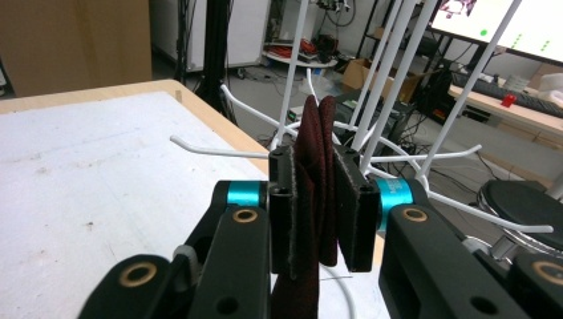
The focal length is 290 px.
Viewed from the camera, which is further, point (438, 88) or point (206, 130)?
point (438, 88)

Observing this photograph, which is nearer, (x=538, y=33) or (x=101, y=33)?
(x=538, y=33)

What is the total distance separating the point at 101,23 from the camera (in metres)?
1.635

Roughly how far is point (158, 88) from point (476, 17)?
4.499 ft

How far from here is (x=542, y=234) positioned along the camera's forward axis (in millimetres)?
789

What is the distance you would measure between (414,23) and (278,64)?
4.514 ft

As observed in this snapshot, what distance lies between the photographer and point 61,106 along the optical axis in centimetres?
52.0

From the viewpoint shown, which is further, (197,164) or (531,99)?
(531,99)

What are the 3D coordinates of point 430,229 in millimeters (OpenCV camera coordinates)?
(34, 16, 65)

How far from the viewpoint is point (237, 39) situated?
7.673ft

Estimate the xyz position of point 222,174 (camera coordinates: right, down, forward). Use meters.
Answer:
(-0.093, 0.023, 0.457)

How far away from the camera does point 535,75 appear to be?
1.389 m

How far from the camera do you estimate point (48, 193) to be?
363mm

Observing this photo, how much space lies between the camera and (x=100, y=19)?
5.316 ft

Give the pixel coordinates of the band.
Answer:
(316, 140)

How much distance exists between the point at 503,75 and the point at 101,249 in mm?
1927

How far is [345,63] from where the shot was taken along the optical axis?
3069 mm

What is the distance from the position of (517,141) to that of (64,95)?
6.018 ft
